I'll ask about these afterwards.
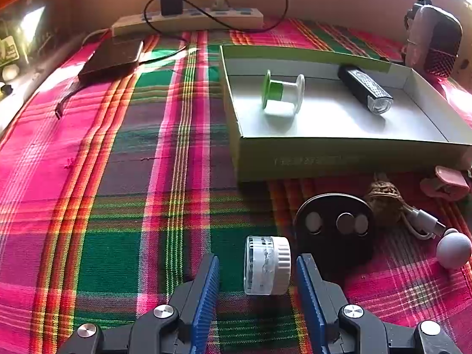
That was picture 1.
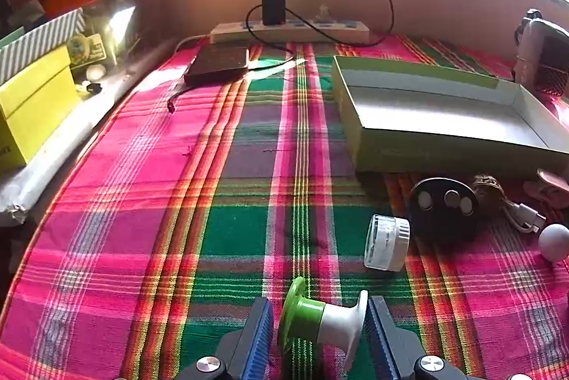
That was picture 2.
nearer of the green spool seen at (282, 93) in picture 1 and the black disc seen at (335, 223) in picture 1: black disc
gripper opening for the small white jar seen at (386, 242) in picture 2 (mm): 21
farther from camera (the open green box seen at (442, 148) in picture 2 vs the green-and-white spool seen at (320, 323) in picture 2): open green box
